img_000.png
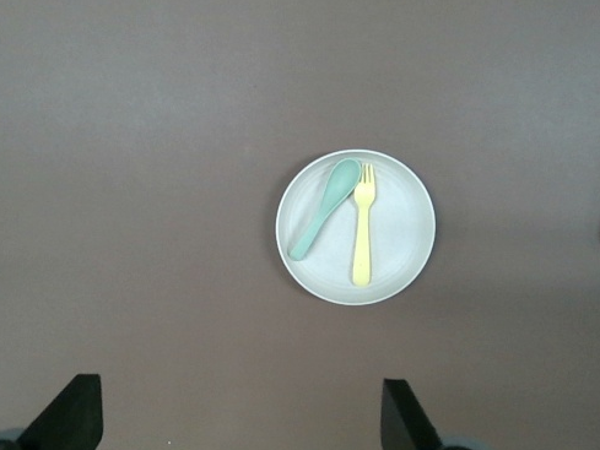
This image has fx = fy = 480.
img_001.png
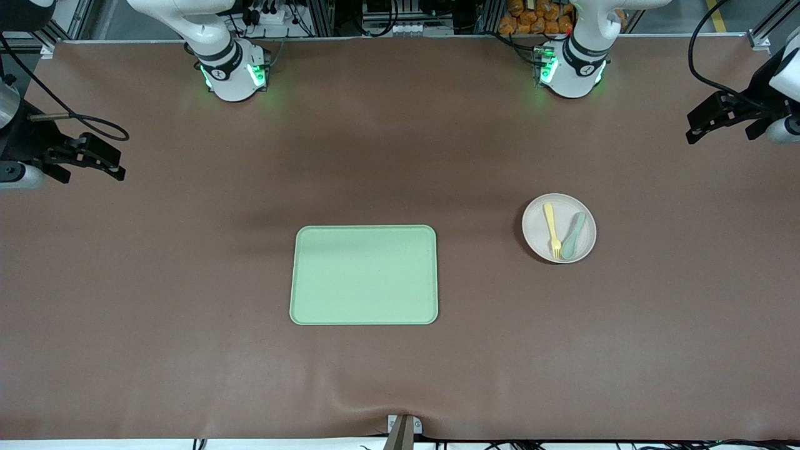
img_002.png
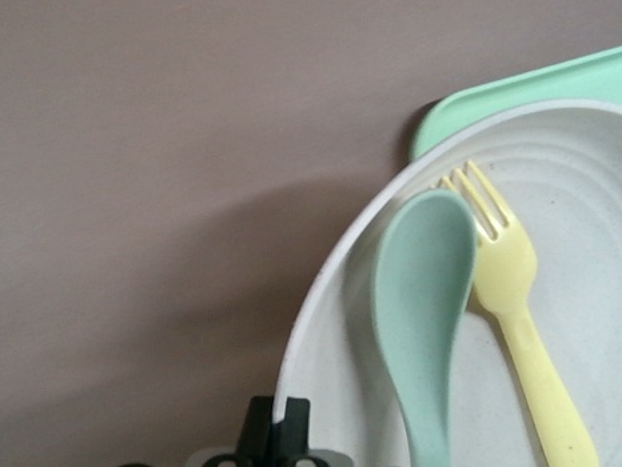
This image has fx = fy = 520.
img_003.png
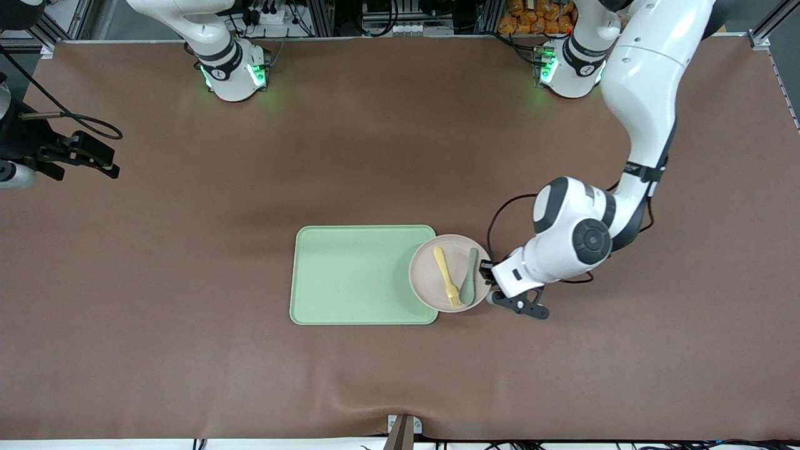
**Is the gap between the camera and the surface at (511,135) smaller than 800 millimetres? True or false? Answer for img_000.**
True.

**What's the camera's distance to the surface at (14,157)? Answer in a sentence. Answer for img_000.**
The depth is 606 millimetres.

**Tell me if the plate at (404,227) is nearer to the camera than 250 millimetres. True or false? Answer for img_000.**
False.

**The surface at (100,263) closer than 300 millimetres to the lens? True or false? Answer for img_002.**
True.

